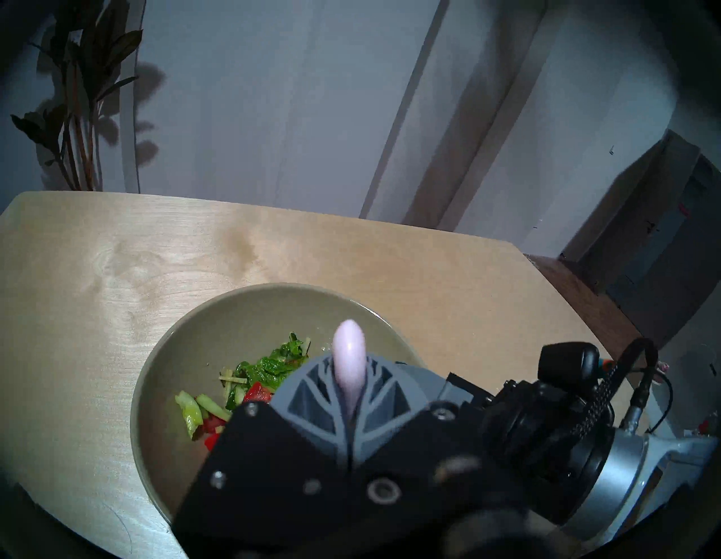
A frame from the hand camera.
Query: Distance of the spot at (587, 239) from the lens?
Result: It's 321.2 cm away.
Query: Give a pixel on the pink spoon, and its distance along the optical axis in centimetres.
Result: (349, 370), 10.5 cm
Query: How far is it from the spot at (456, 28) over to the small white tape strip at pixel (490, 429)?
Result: I don't see the small white tape strip anywhere in the frame.
